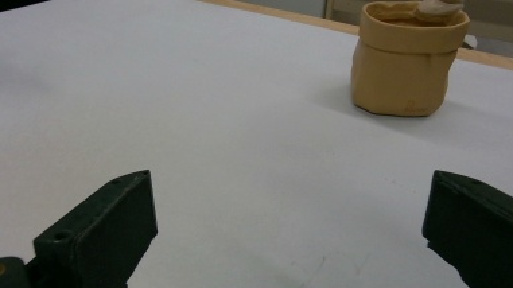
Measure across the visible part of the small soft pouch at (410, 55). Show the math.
Real span ~ 7.1 cm
Opposite edges: (356, 49), (452, 61)
Span in the image = sqrt((452 - 356)**2 + (61 - 49)**2) = 97 px
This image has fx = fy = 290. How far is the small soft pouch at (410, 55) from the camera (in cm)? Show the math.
Depth = focal length * real span / span in the image = 290 * 7.1 / 97 = 21.2 cm
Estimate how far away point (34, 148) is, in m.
0.23
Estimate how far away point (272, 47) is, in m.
0.36
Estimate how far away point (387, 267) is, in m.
0.15
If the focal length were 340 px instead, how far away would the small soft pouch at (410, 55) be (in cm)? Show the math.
Depth = focal length * real span / span in the image = 340 * 7.1 / 97 = 24.9 cm
